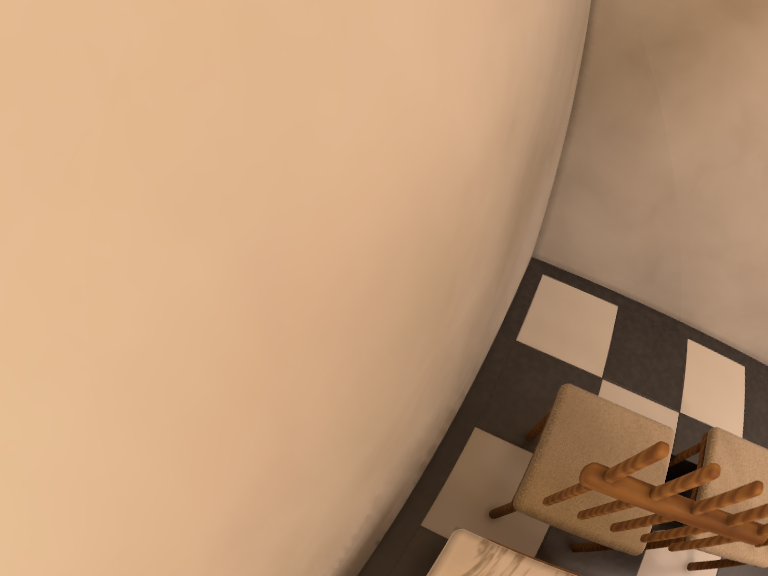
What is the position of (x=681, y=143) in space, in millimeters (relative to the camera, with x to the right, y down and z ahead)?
(1266, -615, 1179)

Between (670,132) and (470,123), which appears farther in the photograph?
(670,132)

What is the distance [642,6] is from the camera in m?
0.896

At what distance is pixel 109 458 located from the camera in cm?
10.4

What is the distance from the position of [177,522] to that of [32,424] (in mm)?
112

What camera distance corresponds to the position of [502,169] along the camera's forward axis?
1.612ft

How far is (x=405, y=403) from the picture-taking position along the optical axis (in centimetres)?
51.0

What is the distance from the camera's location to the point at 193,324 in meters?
0.126

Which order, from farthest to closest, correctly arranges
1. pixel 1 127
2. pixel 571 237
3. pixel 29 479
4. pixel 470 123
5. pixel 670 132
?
pixel 571 237 → pixel 670 132 → pixel 470 123 → pixel 29 479 → pixel 1 127

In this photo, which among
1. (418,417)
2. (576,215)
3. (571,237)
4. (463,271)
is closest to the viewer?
(463,271)

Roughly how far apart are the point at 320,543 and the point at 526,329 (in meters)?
1.643

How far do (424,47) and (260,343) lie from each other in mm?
184

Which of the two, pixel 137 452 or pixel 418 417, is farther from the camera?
pixel 418 417

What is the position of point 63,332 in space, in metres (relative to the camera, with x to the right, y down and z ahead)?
(-0.089, 0.012, 0.079)

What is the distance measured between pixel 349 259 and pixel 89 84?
0.163 m

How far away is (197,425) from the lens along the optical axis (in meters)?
0.145

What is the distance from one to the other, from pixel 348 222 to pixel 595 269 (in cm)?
213.0

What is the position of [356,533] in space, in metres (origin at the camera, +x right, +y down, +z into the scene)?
(-0.056, 0.498, 0.656)

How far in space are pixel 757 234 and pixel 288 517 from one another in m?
2.098

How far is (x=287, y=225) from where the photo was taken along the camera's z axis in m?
0.154

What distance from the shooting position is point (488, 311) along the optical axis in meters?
1.016

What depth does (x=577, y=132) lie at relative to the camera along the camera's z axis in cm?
146.0

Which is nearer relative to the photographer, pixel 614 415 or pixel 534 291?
pixel 614 415
